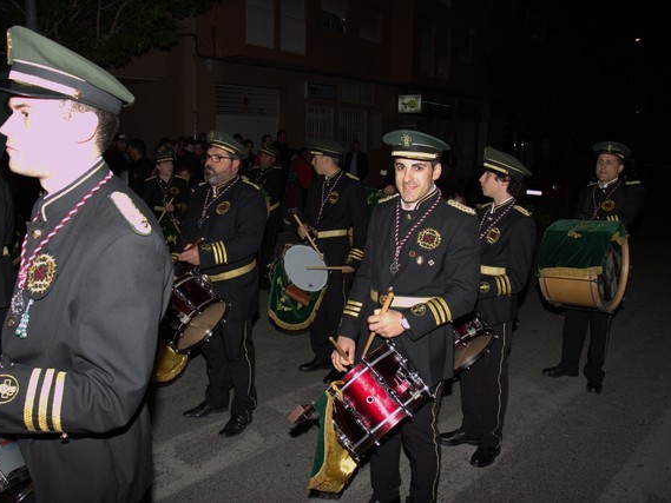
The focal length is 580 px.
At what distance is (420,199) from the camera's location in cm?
331

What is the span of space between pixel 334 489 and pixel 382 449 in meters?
0.39

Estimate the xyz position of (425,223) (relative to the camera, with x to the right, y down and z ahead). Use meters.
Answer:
(0.51, -0.16, 3.26)

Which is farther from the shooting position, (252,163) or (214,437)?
(252,163)

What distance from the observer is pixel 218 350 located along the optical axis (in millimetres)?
4757

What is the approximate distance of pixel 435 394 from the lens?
332 centimetres

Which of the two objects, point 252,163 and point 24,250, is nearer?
point 24,250

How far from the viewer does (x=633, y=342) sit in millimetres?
7187

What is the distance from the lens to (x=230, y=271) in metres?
4.51

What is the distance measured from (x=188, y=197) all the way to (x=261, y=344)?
10.6 ft

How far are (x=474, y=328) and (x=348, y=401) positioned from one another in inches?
52.7

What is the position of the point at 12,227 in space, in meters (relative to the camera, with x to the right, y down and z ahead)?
(-2.26, -0.16, 3.97)

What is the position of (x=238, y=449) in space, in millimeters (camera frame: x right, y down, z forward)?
(-739, 1514, 4380)

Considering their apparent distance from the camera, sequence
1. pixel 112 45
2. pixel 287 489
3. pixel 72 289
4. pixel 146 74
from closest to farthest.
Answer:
pixel 72 289, pixel 287 489, pixel 112 45, pixel 146 74

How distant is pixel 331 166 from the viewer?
6.27m

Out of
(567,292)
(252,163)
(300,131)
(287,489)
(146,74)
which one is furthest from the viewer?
(300,131)

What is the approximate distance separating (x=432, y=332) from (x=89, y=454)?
1.93 meters

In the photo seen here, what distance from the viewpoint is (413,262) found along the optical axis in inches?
127

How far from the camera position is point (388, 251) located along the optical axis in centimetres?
334

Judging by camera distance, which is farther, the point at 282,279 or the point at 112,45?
the point at 112,45

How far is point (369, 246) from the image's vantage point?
349 centimetres

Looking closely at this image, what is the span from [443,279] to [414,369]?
20.7 inches

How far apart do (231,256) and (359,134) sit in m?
21.1
